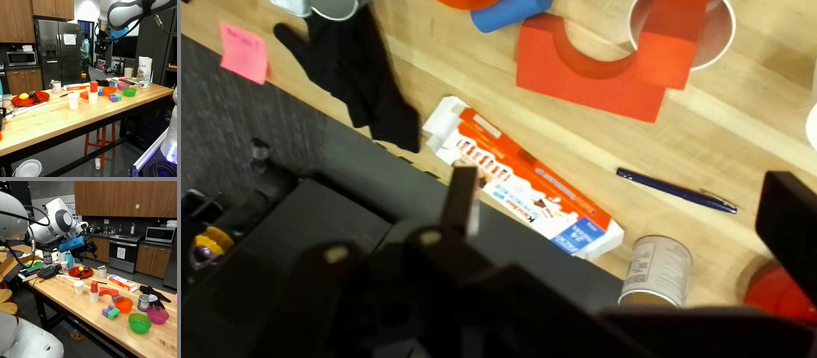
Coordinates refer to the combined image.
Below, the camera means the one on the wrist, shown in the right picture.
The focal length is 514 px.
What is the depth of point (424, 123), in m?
0.691
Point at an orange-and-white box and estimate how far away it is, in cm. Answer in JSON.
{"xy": [533, 182], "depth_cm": 64.9}
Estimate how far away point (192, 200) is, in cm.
339.1
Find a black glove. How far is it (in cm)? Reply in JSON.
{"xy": [357, 82], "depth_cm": 61.3}
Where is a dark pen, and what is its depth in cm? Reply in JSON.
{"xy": [677, 190], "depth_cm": 59.7}
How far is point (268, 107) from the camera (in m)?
2.519
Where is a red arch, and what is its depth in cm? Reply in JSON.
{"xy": [585, 84], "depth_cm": 51.6}
